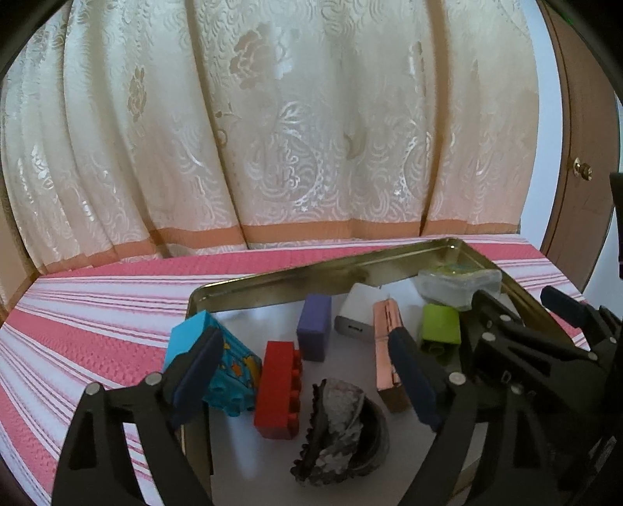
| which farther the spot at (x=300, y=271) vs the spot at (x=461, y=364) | The spot at (x=300, y=271) |
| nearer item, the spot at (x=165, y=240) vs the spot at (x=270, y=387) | The spot at (x=270, y=387) |
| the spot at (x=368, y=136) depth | 10.5in |
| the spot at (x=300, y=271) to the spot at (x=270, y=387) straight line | 4.4in |
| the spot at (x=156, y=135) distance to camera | 9.2in |
